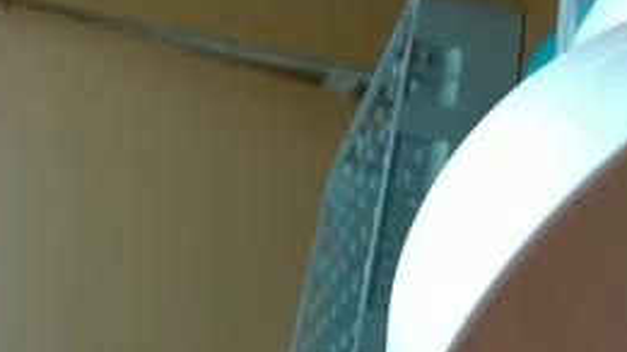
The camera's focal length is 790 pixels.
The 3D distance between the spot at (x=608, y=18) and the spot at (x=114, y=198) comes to 0.980 m.
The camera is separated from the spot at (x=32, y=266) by 1.133 m.
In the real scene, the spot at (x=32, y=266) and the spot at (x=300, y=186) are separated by 0.397 m, point to point.
